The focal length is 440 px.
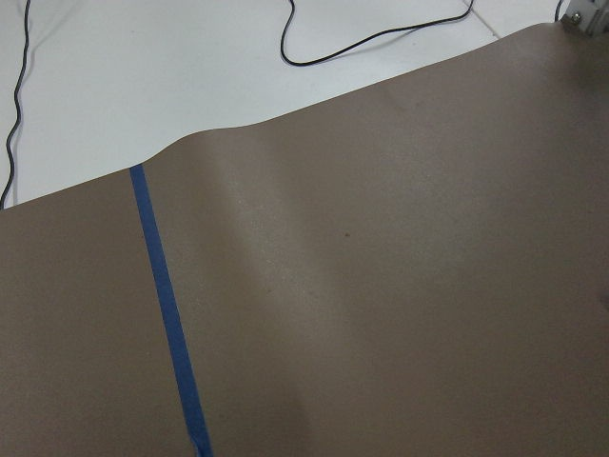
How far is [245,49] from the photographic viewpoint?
543 millimetres

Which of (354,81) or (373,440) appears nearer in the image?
(373,440)

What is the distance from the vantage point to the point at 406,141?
1.052 feet

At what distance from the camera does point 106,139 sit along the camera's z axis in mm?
488

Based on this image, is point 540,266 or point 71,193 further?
point 71,193

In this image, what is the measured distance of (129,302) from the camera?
27.7cm

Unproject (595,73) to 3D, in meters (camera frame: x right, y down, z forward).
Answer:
(0.222, -0.121, 0.337)

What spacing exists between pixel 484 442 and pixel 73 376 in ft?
0.75

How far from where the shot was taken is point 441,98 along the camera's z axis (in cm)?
33.7

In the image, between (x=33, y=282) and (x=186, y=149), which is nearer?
(x=33, y=282)

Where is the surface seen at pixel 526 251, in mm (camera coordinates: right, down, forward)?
(136, 13, 271)

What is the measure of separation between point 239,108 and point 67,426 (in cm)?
35.7

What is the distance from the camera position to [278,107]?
0.49m

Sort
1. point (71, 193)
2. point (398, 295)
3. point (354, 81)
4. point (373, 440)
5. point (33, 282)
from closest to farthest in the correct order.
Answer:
1. point (373, 440)
2. point (398, 295)
3. point (33, 282)
4. point (71, 193)
5. point (354, 81)

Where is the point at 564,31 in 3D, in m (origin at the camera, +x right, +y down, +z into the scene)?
(0.212, -0.162, 0.359)

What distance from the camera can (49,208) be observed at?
31.7cm

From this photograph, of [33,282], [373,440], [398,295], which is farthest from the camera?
[33,282]

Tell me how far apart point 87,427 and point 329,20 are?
512mm

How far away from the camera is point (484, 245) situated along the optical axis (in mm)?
276

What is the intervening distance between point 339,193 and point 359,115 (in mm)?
72

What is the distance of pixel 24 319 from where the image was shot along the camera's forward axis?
277 mm

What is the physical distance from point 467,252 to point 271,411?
0.15 m

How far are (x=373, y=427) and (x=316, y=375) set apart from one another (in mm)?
40
